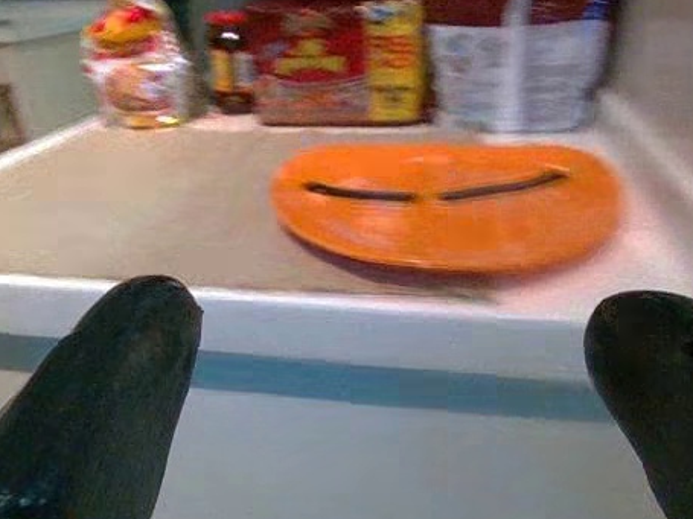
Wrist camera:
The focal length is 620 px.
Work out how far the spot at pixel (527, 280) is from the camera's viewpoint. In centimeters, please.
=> 32.5 cm
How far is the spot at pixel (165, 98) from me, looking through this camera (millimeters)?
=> 665 mm
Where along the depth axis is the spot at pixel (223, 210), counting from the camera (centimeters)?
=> 43.7 cm
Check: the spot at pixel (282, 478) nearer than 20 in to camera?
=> Yes
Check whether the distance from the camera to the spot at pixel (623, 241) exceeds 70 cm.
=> No
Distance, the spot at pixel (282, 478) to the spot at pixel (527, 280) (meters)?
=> 0.196 m
